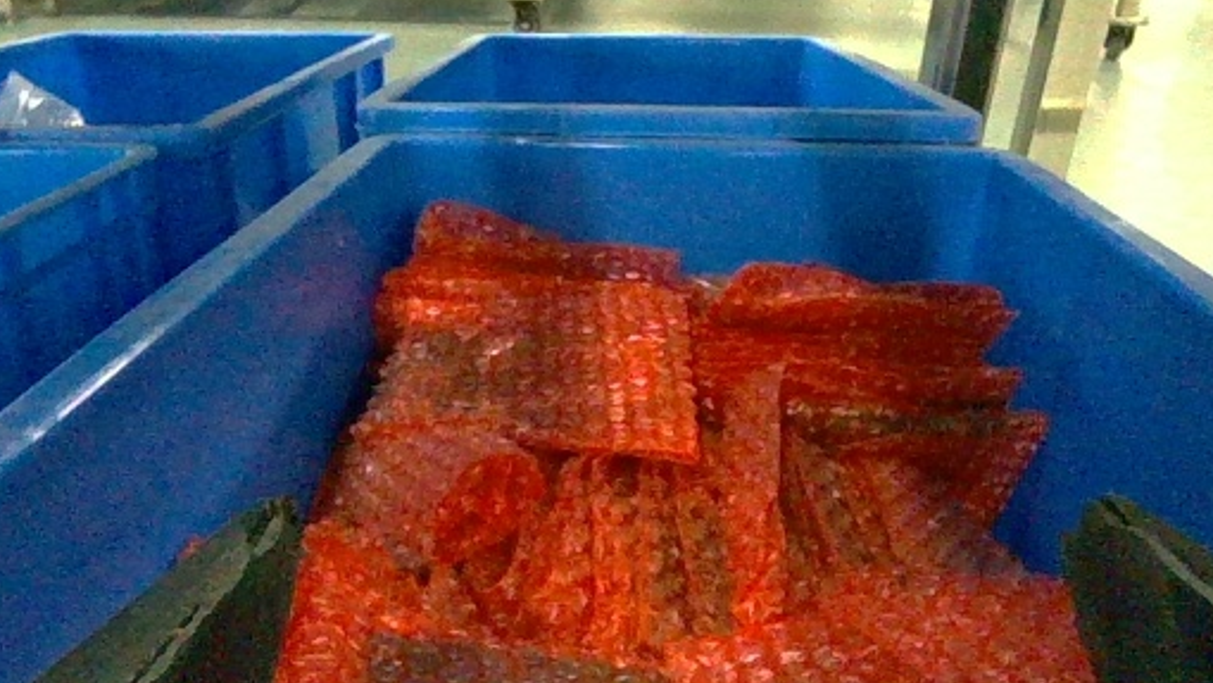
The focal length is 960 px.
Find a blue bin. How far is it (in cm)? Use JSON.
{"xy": [607, 77], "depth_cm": 94.6}
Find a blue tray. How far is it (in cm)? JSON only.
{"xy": [1126, 324], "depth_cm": 36.3}
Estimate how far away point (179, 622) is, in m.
0.077
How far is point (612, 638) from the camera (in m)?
0.288
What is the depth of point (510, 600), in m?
0.296
